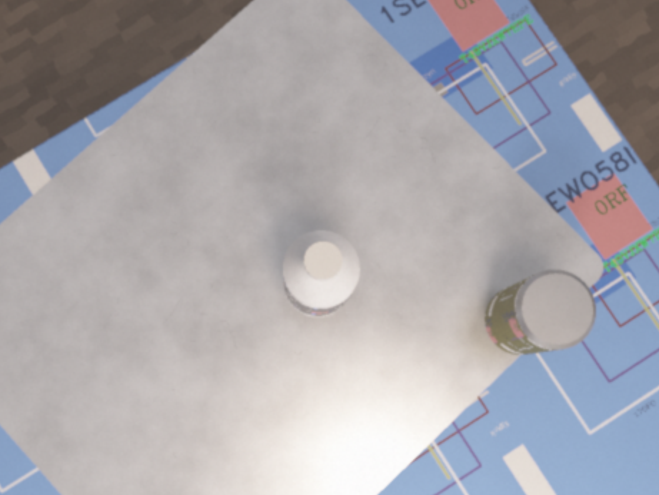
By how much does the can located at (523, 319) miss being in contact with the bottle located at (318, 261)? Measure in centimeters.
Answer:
Around 12.9 cm
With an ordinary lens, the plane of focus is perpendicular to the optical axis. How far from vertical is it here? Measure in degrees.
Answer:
Around 80 deg
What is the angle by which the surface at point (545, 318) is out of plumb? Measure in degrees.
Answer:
Around 90 deg
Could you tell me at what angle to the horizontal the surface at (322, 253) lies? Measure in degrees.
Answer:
Around 0 deg
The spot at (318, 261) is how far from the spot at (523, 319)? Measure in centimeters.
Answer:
Around 17.6 cm
